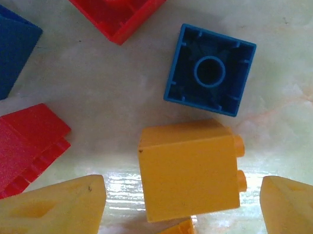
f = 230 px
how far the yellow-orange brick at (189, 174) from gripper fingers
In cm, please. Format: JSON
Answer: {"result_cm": 0.5}
